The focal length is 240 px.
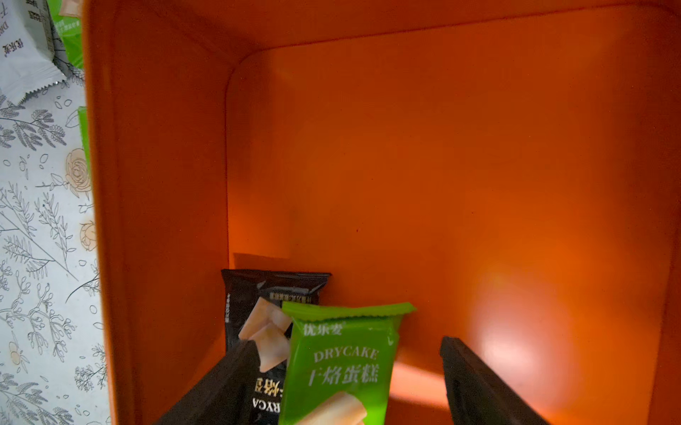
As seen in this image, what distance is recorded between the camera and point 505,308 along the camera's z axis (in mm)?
101

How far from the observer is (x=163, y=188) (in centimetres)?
9.4

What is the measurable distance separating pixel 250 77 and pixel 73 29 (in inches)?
4.01

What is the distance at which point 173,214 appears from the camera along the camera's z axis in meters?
0.098

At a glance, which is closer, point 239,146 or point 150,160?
point 150,160

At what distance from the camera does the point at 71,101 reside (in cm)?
15.1

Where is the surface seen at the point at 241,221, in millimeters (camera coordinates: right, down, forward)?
(-55, 4, 128)

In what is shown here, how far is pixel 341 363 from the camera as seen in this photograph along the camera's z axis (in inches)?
3.66

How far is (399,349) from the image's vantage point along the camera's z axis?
0.114 meters

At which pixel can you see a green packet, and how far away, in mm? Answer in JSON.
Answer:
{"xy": [343, 360], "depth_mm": 93}

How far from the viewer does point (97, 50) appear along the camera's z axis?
73mm

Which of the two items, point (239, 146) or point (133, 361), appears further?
point (239, 146)

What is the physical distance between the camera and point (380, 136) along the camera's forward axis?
10.7cm

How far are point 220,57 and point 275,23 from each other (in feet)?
0.110

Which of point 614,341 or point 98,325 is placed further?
point 98,325

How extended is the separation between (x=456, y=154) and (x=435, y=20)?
0.169 ft

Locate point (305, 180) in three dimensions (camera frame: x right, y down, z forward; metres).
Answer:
(-0.019, -0.015, 0.117)
